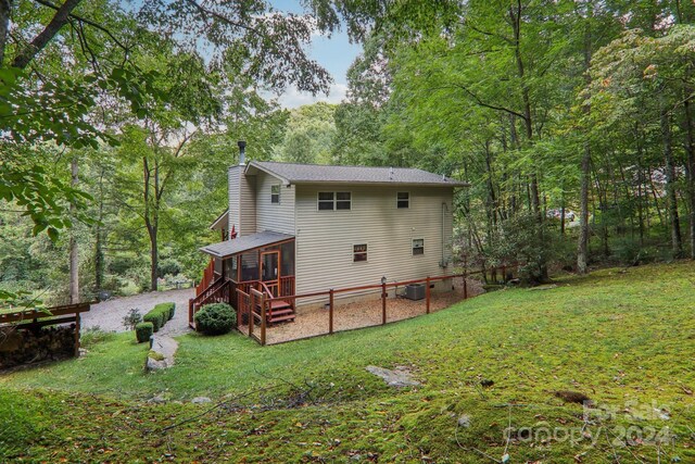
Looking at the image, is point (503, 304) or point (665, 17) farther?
point (665, 17)

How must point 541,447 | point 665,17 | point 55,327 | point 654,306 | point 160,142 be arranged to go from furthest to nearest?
point 160,142 → point 665,17 → point 55,327 → point 654,306 → point 541,447

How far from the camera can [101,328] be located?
38.1 ft

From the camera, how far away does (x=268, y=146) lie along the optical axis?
68.0 ft

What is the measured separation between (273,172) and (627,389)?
35.3 feet

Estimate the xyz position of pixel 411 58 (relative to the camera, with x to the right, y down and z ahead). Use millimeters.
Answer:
(2040, -5580, 11266)

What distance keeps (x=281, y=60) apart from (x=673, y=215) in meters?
12.8

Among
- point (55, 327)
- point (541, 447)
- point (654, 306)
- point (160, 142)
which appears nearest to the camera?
point (541, 447)

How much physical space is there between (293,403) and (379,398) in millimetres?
980

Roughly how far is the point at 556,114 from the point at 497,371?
16936mm

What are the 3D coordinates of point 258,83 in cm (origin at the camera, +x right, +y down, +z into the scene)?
(-153, -256, 605)

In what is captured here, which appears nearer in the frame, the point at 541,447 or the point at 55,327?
the point at 541,447

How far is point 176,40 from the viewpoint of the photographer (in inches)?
210

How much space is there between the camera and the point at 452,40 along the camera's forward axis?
442 inches

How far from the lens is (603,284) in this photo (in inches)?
359

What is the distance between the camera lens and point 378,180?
12.6 m

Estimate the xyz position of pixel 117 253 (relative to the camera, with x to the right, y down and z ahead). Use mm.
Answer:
(-13238, 1252, 20219)

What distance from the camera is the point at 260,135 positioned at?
1981cm

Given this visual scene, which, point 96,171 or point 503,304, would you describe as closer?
point 503,304

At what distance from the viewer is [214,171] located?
1914 centimetres

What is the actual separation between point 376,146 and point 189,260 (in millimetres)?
12616

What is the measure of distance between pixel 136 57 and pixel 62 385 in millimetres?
6048

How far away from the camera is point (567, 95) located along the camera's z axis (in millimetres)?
14820
